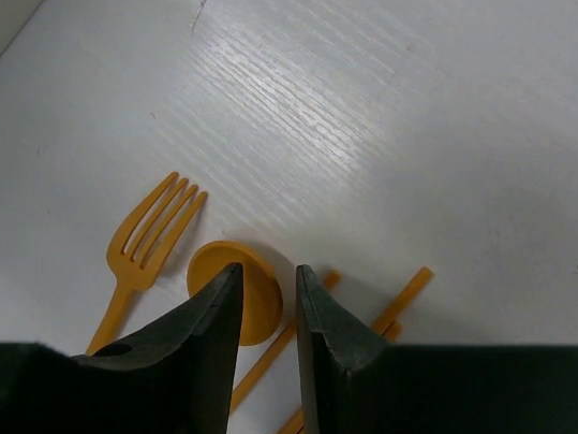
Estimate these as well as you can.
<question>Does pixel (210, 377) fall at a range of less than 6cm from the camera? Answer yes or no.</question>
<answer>no</answer>
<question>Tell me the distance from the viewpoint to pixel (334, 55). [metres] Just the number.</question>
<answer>0.148</answer>
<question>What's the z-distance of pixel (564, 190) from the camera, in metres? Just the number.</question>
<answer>0.136</answer>
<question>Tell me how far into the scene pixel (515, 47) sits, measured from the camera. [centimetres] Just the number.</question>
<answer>13.5</answer>
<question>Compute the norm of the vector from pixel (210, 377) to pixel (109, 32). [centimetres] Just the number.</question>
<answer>14.3</answer>
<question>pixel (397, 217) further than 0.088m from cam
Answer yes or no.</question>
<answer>yes</answer>
